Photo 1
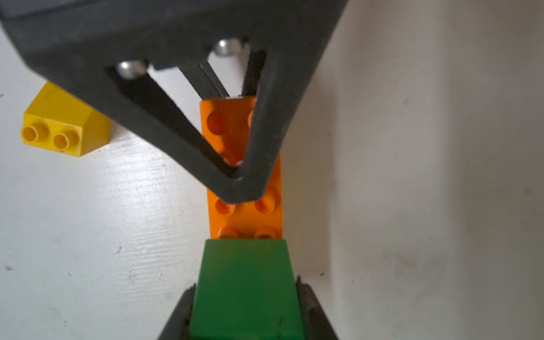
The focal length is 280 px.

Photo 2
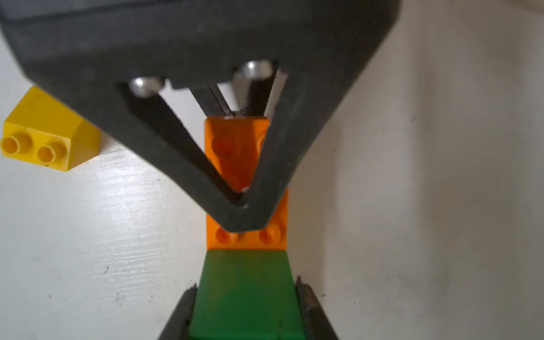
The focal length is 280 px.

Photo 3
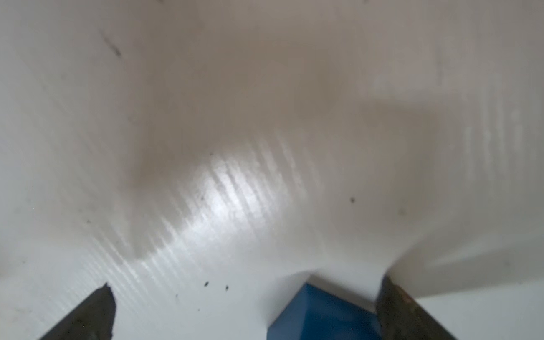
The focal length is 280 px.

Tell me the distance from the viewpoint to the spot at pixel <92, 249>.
Approximately 102 millimeters.
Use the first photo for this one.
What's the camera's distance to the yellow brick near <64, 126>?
Somewhere near 132 millimeters.
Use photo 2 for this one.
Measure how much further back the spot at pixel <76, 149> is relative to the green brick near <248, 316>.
About 44 millimeters further away.
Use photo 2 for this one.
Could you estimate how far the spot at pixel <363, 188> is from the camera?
Somewhere near 175 millimeters.
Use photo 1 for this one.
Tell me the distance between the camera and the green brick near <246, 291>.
89 millimeters, roughly.
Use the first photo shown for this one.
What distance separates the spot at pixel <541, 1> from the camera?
Depth: 164 millimeters.
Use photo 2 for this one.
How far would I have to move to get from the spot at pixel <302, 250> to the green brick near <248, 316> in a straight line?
roughly 104 millimeters
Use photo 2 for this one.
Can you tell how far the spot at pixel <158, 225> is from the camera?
Its depth is about 164 millimeters.
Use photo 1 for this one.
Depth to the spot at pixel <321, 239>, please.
The camera is 195 millimeters from the spot at pixel <321, 239>.
